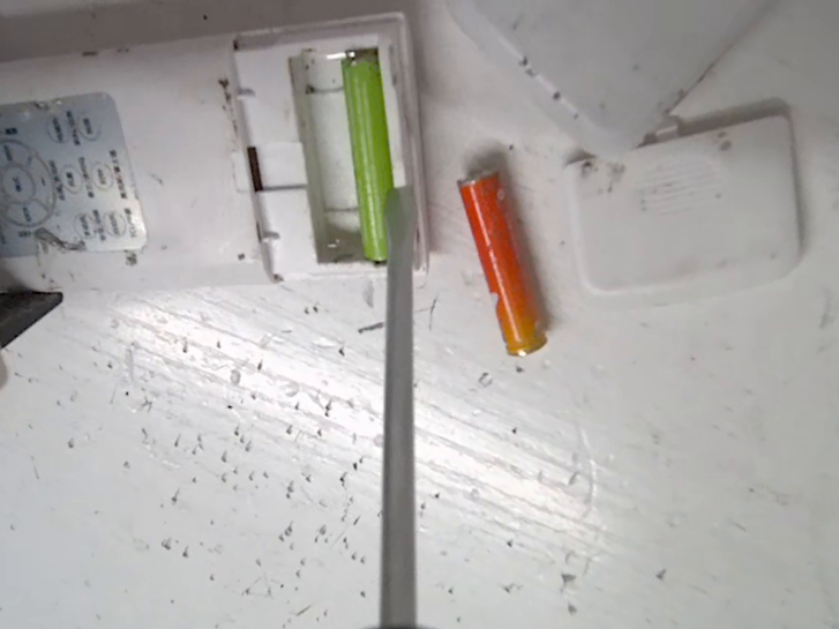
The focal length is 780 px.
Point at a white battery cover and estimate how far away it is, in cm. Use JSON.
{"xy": [686, 203], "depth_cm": 17.4}
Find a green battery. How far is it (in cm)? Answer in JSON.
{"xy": [368, 157], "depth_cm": 17.8}
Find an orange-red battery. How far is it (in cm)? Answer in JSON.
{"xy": [503, 263], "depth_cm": 18.4}
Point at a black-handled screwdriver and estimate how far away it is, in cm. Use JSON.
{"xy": [397, 419], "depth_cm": 13.2}
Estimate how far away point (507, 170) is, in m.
0.184
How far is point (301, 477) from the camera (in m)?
0.229
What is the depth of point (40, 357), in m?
0.235
